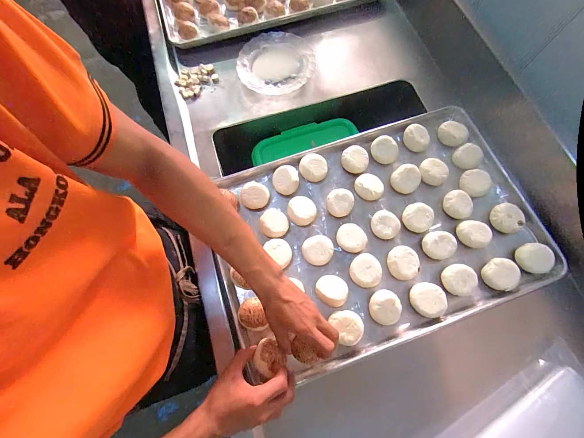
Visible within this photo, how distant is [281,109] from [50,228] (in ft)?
1.753

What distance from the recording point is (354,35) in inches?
27.40

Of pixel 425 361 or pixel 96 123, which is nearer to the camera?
pixel 96 123

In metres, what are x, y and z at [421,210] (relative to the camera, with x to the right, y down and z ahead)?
(0.251, -0.016, 0.507)

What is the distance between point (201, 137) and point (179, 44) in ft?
0.866

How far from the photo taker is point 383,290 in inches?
18.21

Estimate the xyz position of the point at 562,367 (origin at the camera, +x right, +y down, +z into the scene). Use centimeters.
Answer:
(45.0, 24.7, 43.5)

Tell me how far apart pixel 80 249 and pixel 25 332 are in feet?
0.247

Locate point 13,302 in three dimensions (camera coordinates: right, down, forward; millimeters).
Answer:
(-195, 58, 183)

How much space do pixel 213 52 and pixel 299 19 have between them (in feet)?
0.834

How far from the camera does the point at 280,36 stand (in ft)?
2.151

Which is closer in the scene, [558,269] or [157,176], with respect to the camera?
[157,176]

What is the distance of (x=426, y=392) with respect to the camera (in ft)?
1.446

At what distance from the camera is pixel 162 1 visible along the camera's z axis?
69.5 cm

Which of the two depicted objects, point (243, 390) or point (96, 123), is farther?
point (243, 390)

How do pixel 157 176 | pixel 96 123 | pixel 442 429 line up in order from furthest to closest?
pixel 442 429 > pixel 157 176 > pixel 96 123

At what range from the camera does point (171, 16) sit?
0.691 meters

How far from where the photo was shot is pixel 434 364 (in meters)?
0.456

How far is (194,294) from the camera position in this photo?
1.515ft

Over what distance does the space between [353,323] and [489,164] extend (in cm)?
45.8

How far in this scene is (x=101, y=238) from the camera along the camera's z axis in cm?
27.4

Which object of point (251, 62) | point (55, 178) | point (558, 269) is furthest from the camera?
point (251, 62)

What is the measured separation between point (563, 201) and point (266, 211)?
2.206 ft
